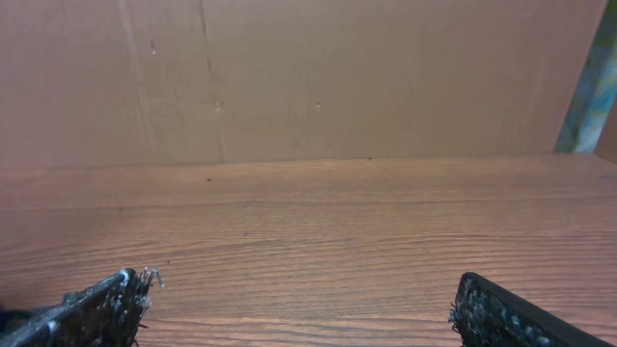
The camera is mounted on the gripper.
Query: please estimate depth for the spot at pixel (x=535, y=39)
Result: 53.5 centimeters
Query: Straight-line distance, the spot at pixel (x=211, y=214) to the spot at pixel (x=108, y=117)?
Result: 33.5 centimeters
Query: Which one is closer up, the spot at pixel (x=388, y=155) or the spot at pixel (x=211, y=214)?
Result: the spot at pixel (x=211, y=214)
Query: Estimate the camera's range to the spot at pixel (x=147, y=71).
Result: 57.5 centimeters
